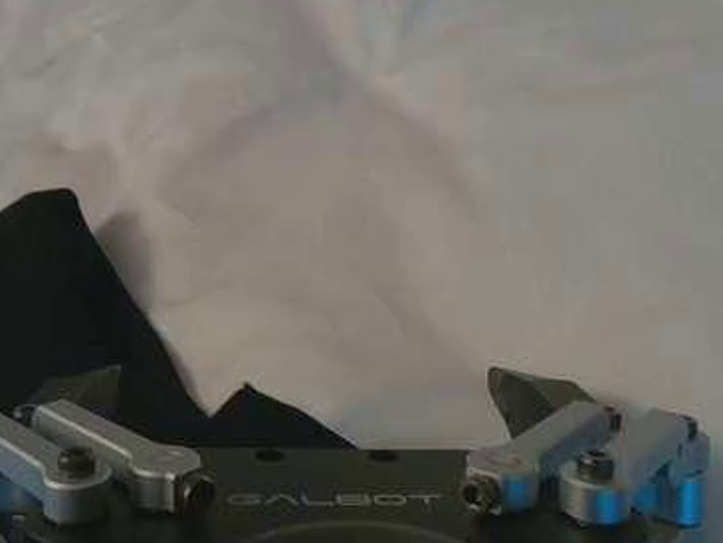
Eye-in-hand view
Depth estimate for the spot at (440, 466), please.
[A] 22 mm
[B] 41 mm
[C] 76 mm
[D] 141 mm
[D]
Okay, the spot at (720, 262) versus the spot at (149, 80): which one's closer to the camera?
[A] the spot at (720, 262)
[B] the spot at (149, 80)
[A]
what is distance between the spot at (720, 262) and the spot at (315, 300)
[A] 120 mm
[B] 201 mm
[A]
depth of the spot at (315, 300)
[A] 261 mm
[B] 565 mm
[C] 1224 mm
[A]
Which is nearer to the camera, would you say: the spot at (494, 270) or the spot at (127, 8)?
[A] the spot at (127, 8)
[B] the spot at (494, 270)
[B]
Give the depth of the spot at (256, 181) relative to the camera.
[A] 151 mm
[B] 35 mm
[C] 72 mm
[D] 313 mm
[D]
